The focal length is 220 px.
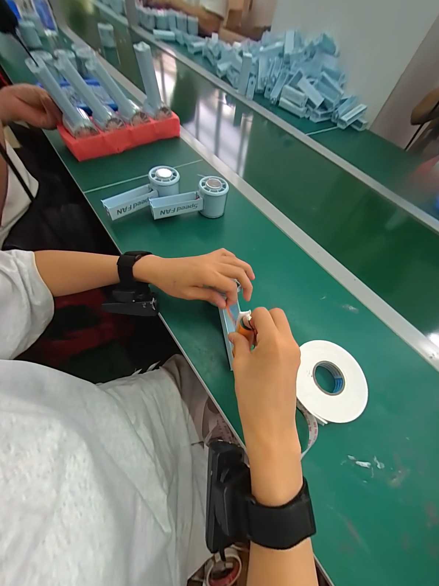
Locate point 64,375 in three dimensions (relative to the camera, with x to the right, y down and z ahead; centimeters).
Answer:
(-22.2, 11.8, 30.9)

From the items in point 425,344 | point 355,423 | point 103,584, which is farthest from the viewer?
point 425,344

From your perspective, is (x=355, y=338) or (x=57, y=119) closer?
(x=355, y=338)

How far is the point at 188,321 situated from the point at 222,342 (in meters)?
0.062

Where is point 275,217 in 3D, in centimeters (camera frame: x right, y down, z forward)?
(12.6, -17.0, 48.5)

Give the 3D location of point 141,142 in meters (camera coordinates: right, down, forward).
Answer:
(-0.198, -0.383, 0.547)

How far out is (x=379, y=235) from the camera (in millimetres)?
939

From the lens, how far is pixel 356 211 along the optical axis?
955 millimetres

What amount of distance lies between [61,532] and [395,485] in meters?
0.333

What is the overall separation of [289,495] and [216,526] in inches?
2.83

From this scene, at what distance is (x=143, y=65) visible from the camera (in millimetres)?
482

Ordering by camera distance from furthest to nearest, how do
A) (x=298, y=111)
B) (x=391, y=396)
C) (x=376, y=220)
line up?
(x=376, y=220), (x=298, y=111), (x=391, y=396)

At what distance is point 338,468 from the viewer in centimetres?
25.2

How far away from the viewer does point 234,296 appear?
0.276 metres

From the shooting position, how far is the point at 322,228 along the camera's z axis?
45.06 inches

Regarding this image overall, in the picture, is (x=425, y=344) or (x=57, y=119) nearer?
(x=425, y=344)

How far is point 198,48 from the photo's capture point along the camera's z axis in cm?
99.0

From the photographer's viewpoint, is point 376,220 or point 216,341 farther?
point 376,220

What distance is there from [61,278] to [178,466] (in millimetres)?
347

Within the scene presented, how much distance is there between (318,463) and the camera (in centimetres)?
25.3

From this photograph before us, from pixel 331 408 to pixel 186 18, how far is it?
1.804 m

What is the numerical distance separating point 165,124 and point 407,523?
2.720 ft

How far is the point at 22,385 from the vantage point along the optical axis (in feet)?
0.807
